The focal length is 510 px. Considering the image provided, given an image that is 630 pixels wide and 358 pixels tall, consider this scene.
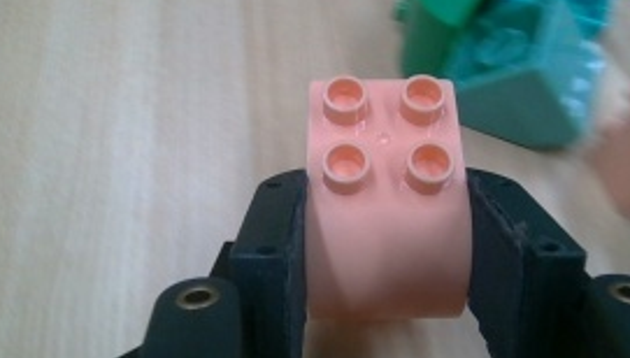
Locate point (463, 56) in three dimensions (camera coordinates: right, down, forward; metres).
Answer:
(0.044, -0.036, 0.148)

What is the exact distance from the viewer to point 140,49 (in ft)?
0.533

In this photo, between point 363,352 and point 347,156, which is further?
point 363,352

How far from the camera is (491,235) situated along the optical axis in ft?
0.271

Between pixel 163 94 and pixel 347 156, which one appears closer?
pixel 347 156

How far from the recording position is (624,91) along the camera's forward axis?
15.4cm

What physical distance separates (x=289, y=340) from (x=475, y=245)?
39 mm

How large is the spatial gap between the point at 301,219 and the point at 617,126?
0.304 ft

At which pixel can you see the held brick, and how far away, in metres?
[503,24], 0.145 metres

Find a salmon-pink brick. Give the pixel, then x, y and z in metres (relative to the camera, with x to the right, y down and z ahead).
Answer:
(387,205), at (0.013, 0.005, 0.094)

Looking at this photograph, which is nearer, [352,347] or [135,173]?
[352,347]

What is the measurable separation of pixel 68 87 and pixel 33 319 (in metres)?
0.069

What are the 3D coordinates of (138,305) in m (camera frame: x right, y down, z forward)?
(-0.042, 0.030, 0.123)

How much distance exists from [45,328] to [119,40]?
0.090 metres

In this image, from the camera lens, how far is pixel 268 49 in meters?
0.163

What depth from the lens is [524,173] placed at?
14.0cm

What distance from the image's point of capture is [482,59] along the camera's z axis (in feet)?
0.464

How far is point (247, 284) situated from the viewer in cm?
7.1

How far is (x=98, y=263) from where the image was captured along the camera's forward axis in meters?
0.129
